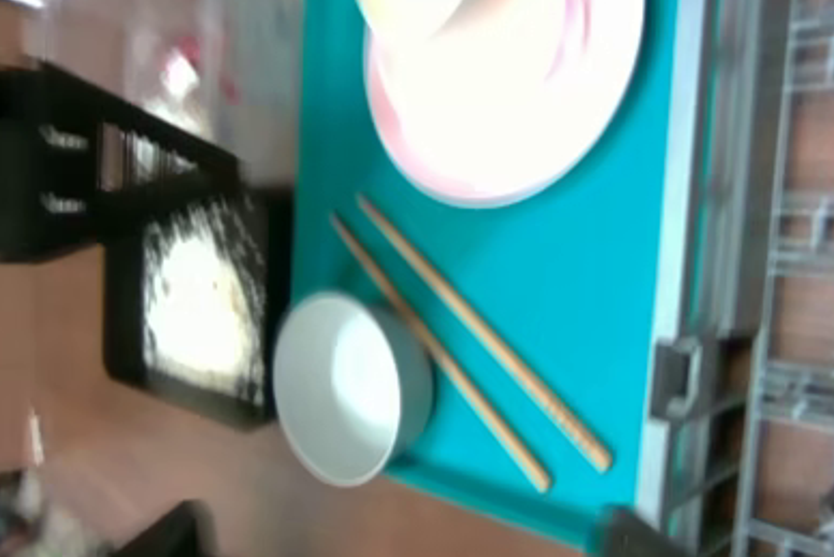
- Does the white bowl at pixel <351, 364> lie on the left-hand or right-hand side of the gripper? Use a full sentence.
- The side of the gripper that the white bowl at pixel <351, 364> is on is the left.
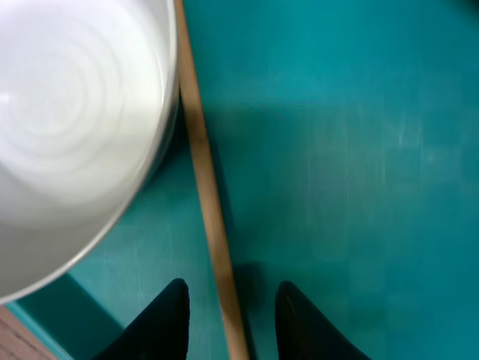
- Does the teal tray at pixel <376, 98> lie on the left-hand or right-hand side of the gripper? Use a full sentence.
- The side of the gripper that the teal tray at pixel <376, 98> is on is the right.
